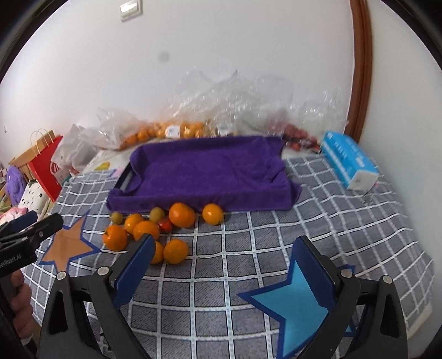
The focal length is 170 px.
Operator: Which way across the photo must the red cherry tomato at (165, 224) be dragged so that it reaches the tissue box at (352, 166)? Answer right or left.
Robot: right
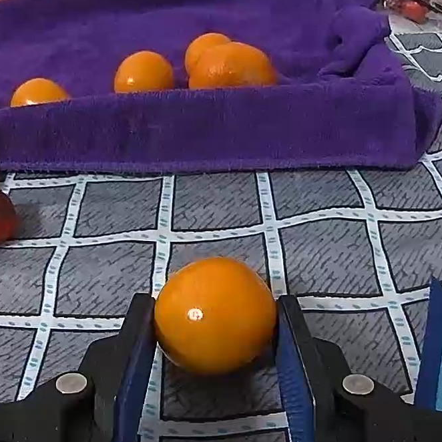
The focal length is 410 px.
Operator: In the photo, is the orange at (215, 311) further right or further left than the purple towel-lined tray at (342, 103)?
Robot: left
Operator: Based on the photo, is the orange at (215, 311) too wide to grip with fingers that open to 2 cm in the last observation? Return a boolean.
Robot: true
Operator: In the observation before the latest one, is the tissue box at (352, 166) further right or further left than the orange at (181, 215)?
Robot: right
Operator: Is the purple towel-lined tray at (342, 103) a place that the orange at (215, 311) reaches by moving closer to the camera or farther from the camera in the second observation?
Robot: farther
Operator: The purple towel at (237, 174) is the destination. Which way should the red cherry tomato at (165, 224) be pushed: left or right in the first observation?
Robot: right
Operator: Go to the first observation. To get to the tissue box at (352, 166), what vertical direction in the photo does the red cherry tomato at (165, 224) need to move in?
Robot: up
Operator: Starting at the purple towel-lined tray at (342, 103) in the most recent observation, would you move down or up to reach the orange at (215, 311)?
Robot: down
